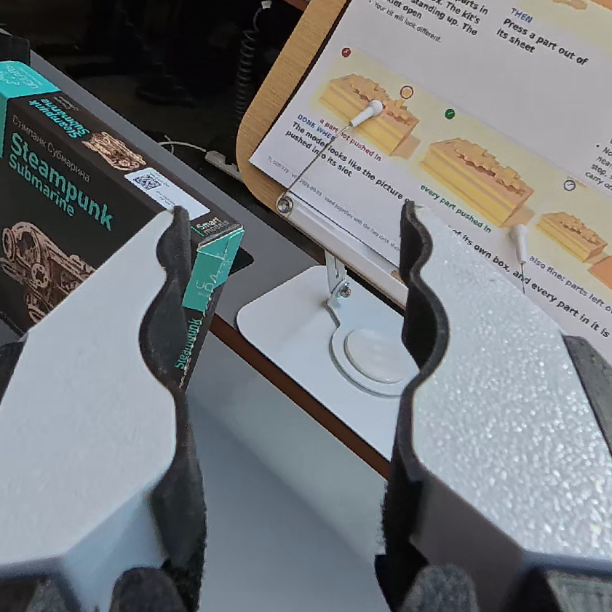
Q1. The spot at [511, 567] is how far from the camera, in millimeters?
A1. 66 mm

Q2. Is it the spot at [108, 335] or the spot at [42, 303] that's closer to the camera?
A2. The spot at [108, 335]

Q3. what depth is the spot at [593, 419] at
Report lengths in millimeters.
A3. 80 mm

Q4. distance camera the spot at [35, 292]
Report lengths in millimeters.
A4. 377 mm

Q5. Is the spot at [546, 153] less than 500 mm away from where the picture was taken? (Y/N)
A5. Y

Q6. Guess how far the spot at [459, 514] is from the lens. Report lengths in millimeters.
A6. 70 mm

